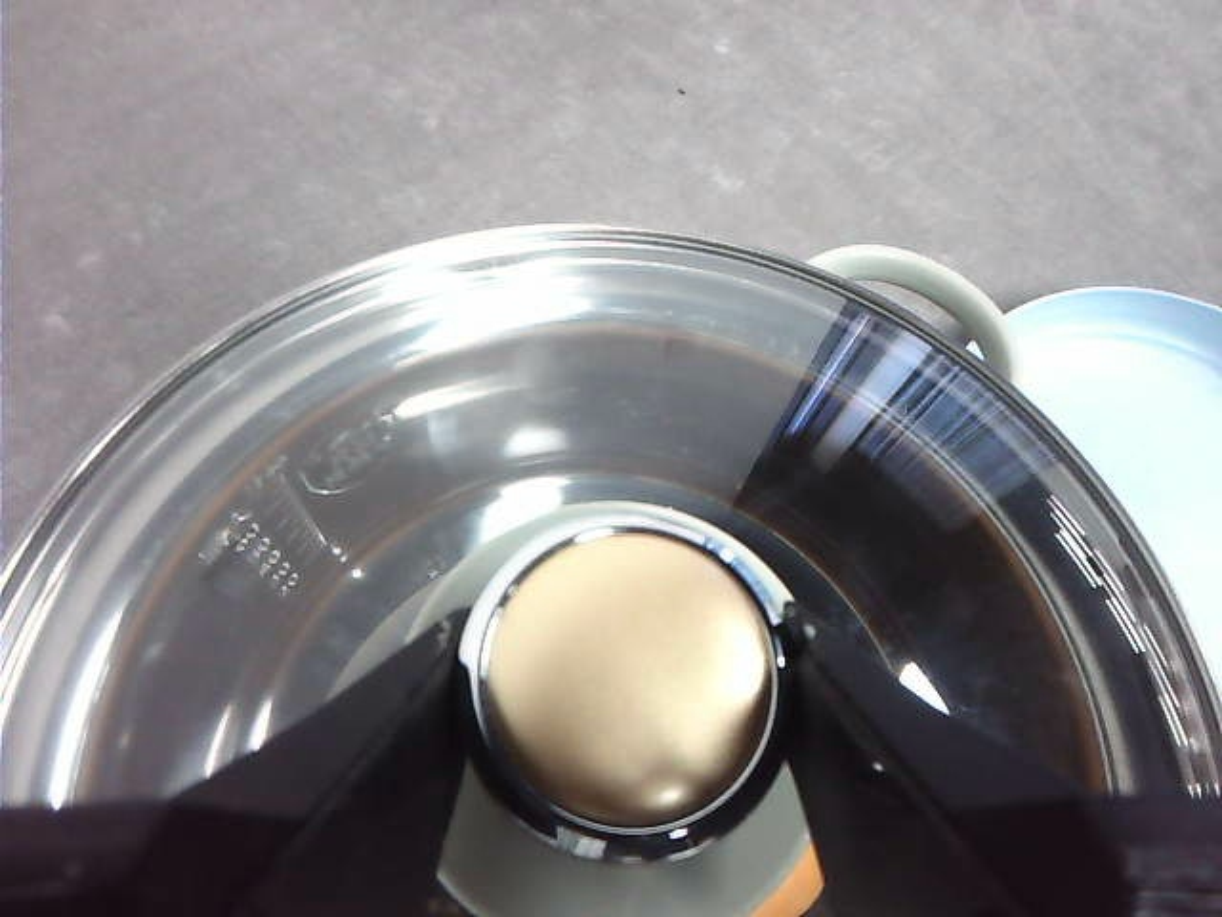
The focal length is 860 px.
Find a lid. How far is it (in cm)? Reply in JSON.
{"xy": [468, 392], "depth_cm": 19.5}
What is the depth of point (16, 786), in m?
0.15
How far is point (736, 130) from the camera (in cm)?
43.0
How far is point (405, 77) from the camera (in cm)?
43.1
